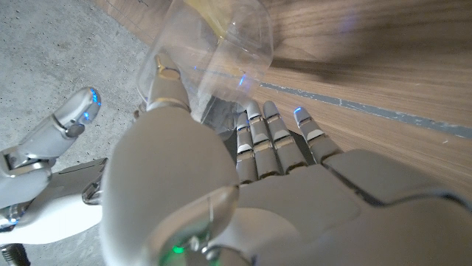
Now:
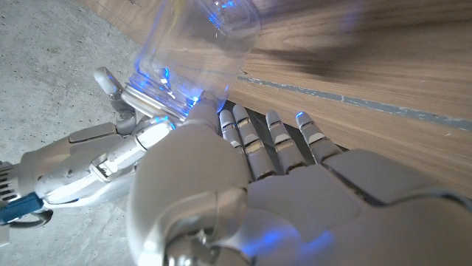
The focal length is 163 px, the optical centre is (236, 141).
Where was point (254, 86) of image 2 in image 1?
[255, 88]
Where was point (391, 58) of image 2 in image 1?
[386, 59]
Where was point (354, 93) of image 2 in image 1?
[351, 96]
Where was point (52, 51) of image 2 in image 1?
[62, 46]
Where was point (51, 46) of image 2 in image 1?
[61, 42]
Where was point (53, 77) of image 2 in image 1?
[61, 72]
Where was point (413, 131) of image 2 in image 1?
[411, 138]
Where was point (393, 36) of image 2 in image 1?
[387, 37]
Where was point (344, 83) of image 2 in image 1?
[342, 85]
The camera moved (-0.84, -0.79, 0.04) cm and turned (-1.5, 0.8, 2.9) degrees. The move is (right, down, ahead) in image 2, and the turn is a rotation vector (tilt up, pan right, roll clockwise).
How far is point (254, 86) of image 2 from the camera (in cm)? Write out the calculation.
In image 1: (255, 88)
Lens distortion: small, but non-square pixels can throw off triangulation
Depth: about 37.0 cm
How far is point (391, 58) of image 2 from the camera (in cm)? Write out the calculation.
In image 1: (386, 59)
Lens distortion: small, but non-square pixels can throw off triangulation
Depth: about 12.4 cm
